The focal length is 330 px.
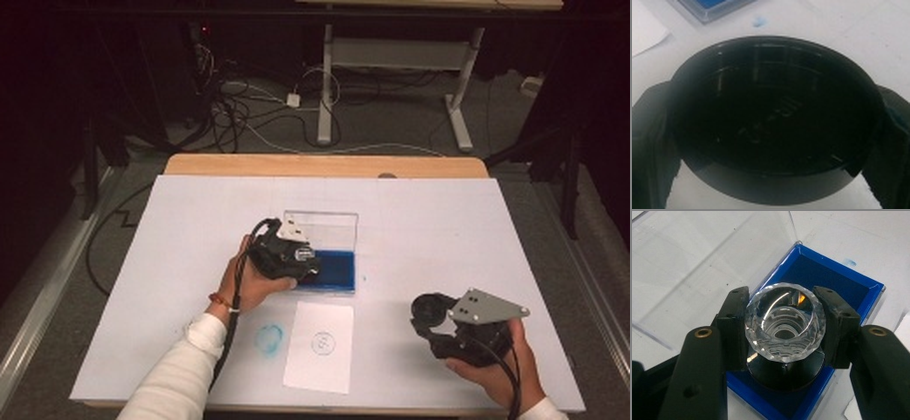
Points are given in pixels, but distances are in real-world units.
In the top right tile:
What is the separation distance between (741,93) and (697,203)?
0.288ft

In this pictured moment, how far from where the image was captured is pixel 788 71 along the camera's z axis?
9.5cm

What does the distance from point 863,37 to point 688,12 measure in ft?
0.439

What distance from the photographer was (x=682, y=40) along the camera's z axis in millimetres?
214

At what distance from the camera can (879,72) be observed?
23.8cm

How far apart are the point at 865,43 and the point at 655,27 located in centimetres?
15.4

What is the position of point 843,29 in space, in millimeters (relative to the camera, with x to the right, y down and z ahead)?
(55, -58, 256)

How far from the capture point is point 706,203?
15.9 cm

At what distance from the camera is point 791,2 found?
0.262 m

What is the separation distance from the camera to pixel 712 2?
0.722 feet

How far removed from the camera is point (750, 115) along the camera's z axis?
90 millimetres

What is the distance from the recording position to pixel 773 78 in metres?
0.095

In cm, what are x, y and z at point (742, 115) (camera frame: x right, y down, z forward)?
(-0.8, 0.3, 9.0)

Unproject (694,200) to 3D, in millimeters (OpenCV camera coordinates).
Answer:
(-38, 47, 159)

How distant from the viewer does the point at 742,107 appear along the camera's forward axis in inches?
3.57
